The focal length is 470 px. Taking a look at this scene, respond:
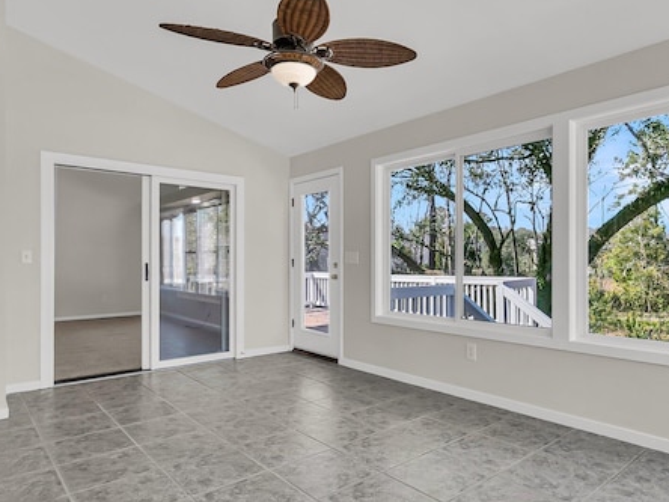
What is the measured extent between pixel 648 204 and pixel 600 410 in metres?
1.41

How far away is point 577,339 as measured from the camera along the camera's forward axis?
126 inches

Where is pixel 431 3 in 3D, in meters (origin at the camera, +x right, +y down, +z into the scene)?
(0.61, -1.54, 2.99)

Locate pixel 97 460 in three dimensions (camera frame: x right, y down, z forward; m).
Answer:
(-1.39, 1.24, 2.81)

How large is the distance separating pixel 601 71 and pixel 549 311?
1694 millimetres

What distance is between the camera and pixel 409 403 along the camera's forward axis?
3.80 m

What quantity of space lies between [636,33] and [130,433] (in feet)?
13.5

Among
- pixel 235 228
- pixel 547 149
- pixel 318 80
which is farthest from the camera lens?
pixel 235 228

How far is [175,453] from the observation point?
2888 mm

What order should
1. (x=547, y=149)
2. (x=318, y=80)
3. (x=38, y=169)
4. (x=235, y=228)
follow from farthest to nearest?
(x=235, y=228)
(x=38, y=169)
(x=547, y=149)
(x=318, y=80)

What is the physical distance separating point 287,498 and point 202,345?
137 inches

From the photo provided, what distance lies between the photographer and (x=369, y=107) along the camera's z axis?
175 inches

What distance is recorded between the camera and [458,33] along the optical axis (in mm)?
3188

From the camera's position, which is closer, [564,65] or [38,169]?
[564,65]

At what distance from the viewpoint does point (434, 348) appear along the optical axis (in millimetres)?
4190

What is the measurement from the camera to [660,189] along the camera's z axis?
2940mm

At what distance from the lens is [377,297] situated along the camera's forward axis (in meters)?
4.82

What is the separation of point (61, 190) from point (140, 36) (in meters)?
5.87

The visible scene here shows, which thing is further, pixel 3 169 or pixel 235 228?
pixel 235 228

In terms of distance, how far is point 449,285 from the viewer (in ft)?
14.1

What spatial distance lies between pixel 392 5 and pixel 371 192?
2.07m

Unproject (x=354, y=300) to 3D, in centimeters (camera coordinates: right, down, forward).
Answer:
(23, 55, 508)

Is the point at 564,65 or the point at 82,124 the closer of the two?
the point at 564,65
